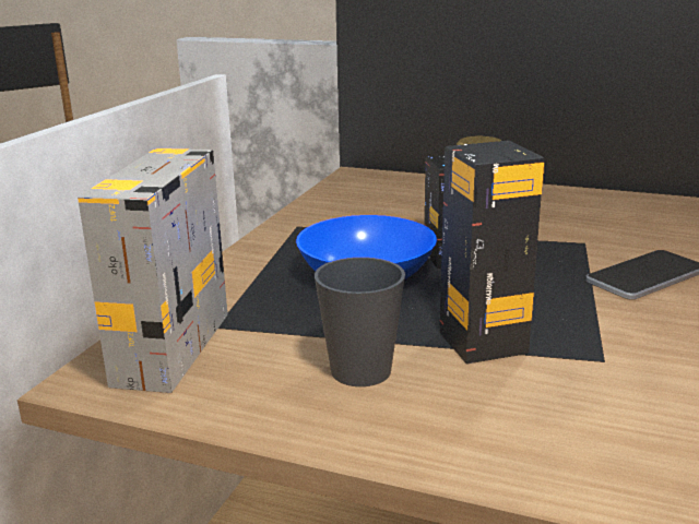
* **pixel column 102, row 176 range from camera:** 45.5 inches.
* **far object the box near column 155, row 266 vs the phone near column 644, row 274:** The phone.
* **pixel column 234, row 124 vs pixel column 186, row 222 nearer:** Pixel column 186, row 222.
* **distance camera to pixel column 534, row 311:** 34.1 inches.
